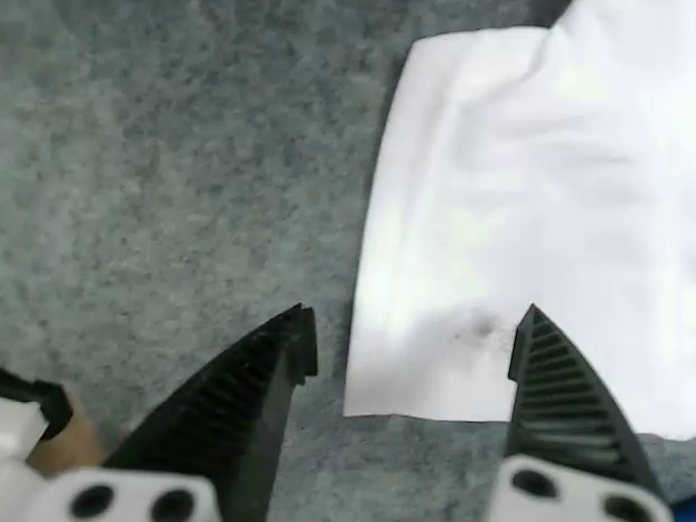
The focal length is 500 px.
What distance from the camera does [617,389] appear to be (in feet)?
0.570

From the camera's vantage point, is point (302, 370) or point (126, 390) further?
point (126, 390)

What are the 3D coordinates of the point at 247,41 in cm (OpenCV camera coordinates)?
(-2.4, -5.2, 11.9)

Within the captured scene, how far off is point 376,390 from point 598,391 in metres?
0.083

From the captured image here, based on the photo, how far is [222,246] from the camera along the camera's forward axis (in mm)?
140

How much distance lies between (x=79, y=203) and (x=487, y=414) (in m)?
0.142

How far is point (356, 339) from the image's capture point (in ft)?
0.513

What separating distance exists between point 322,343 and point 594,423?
86mm

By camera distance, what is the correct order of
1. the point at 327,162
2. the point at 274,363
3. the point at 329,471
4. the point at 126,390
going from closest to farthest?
the point at 274,363
the point at 327,162
the point at 126,390
the point at 329,471

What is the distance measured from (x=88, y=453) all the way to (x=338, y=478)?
8.5 centimetres

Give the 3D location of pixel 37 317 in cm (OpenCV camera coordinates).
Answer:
(-8.9, 1.6, 14.5)

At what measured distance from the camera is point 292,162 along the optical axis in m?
0.132

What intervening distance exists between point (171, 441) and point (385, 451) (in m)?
0.107

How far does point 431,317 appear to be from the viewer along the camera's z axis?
0.509ft

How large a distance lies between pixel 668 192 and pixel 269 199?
11.2cm

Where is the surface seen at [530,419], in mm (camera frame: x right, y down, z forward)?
(31, 27, 88)

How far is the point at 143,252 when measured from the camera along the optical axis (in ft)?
0.456

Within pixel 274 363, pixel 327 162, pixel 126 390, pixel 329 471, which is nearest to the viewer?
pixel 274 363

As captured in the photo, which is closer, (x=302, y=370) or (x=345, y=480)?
(x=302, y=370)

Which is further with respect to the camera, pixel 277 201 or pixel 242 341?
pixel 277 201

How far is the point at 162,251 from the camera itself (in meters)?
0.139

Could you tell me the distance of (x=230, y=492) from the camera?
78mm

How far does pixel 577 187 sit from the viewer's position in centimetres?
14.1
